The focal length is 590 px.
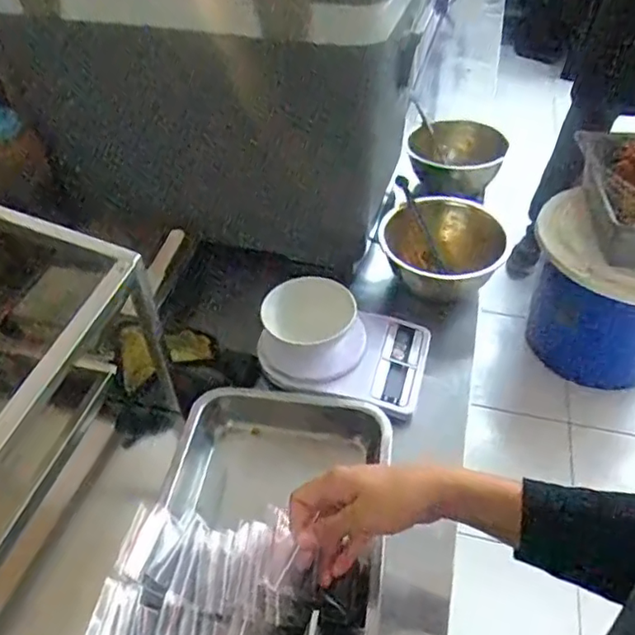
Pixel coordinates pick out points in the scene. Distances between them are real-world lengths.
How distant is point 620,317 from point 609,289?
0.364 ft

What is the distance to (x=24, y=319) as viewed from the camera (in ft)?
2.30

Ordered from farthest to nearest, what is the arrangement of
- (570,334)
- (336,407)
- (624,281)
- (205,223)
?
1. (570,334)
2. (624,281)
3. (205,223)
4. (336,407)

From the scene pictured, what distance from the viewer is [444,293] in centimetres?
77.2

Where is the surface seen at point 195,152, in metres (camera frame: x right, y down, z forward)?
(-0.161, -0.218, 0.782)

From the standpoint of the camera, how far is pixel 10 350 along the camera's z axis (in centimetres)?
70.2

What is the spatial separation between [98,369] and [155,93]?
0.34 meters

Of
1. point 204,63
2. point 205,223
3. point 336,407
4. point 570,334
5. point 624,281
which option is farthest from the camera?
point 570,334

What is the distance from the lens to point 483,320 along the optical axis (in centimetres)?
197.1

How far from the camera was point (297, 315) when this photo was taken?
67.2 centimetres

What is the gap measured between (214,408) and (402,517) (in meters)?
0.26

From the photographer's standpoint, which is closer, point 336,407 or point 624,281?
point 336,407

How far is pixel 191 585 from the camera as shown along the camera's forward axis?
19.63 inches

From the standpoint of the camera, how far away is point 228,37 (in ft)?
2.17

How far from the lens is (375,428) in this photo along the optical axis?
2.068ft

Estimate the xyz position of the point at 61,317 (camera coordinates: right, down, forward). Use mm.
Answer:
(-303, 0, 699)

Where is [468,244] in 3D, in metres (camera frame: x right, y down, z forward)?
(0.212, -0.102, 0.830)

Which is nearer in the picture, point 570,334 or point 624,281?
point 624,281

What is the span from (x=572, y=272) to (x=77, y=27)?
126.1cm

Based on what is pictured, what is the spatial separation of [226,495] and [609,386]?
1.53 metres

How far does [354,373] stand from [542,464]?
1234 millimetres

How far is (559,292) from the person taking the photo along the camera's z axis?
1.55 metres

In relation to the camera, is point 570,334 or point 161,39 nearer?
point 161,39
